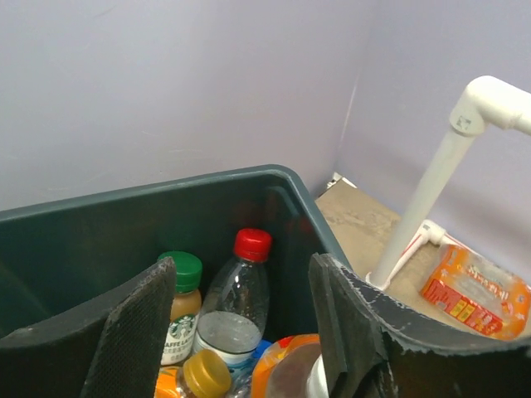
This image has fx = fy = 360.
Measured from the camera, the bottle @ (186, 307) is 12.2 inches away.
Depth-wise, along the approach, the bin @ (20, 263) lies in front of the fingers by 2.7 inches.
The distance from the fingertips to the red cap is 6.5 inches.
The sideways correction needed to align the end effector with the bin @ (20, 263) is 7.4 inches left.
